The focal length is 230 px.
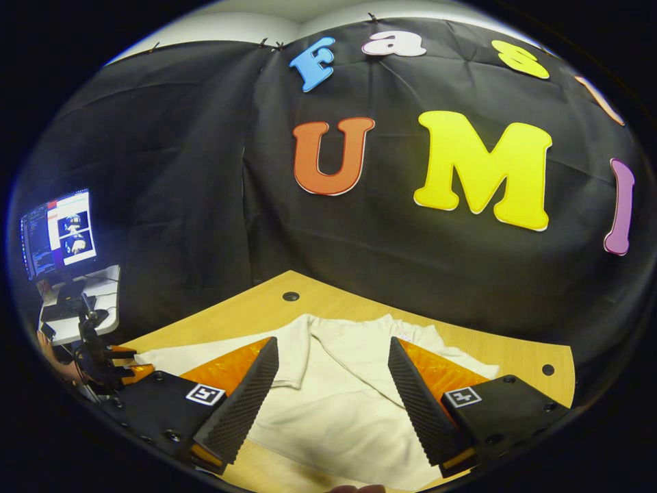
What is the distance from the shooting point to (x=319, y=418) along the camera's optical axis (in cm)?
25.7

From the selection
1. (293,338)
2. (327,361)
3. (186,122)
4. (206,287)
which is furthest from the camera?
(206,287)

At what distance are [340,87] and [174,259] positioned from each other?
3.274 ft

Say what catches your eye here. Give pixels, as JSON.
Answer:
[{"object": "monitor", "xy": [60, 232]}]

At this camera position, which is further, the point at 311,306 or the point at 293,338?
the point at 311,306

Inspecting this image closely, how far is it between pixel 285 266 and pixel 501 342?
0.870 metres

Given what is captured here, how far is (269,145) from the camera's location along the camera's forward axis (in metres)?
0.774

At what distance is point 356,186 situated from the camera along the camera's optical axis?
2.091 ft

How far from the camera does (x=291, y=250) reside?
2.862 ft

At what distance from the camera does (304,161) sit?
0.728 m

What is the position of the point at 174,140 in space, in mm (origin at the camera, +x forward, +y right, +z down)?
(626, -631, -495)

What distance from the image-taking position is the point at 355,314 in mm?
625

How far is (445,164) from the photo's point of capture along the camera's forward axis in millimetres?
465

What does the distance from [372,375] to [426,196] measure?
0.507 metres

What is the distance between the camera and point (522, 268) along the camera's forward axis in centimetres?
39.8

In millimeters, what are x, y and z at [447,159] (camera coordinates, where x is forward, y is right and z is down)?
(457, 299, -254)

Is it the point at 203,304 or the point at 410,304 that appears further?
the point at 203,304

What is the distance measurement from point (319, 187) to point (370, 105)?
0.357 m
